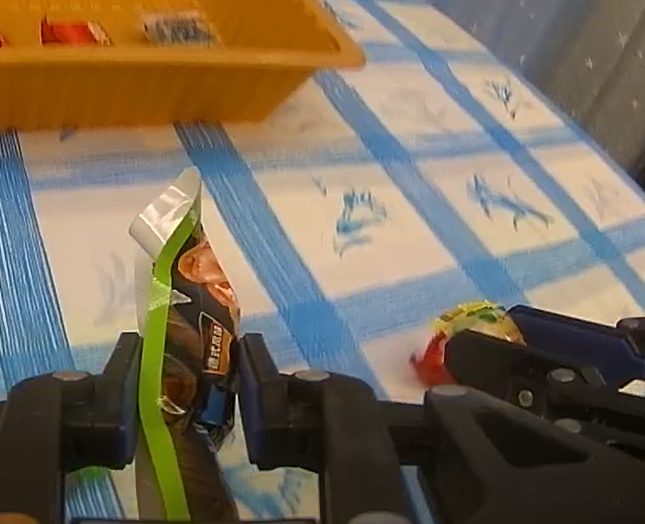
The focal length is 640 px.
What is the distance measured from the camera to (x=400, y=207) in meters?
0.357

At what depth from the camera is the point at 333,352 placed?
0.886 feet

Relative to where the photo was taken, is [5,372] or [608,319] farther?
[608,319]

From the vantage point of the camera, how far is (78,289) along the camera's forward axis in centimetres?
24.3

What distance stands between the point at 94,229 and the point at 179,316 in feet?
0.455

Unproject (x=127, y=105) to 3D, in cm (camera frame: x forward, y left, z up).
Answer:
(30.5, 9.8, 7.9)

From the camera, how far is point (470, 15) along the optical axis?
3.389ft

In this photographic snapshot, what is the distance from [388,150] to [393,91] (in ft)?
0.266

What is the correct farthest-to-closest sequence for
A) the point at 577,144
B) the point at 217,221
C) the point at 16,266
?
the point at 577,144, the point at 217,221, the point at 16,266

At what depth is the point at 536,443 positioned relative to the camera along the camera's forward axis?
3.43 inches

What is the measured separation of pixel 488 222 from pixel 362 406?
0.302m

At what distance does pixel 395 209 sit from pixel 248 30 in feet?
0.515

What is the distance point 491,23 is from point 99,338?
3.351 ft

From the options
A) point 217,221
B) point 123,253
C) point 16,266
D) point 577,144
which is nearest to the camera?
point 16,266

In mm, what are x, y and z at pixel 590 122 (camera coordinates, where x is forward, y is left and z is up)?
(1284, -600, 283)

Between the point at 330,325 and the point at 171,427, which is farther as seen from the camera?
the point at 330,325

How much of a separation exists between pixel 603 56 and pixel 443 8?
455 millimetres

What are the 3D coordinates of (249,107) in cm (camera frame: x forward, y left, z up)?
(34.8, 4.0, 8.7)

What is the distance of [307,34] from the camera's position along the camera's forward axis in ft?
1.165

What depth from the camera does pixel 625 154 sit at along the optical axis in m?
1.289

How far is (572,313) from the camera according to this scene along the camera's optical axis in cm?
34.6

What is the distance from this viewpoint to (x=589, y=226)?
0.419 m

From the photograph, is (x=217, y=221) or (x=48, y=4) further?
(x=48, y=4)
